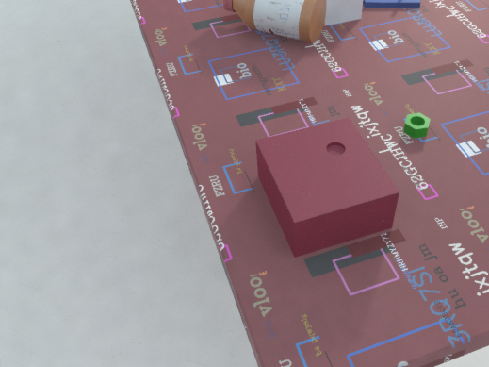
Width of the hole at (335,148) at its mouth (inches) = 0.7 inches
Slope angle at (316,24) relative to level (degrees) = 90 deg
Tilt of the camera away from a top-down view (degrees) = 43 deg
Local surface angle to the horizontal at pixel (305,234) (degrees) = 90 deg
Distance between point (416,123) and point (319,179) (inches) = 7.2 inches
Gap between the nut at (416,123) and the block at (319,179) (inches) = 2.9 inches
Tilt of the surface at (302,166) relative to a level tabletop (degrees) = 0 deg
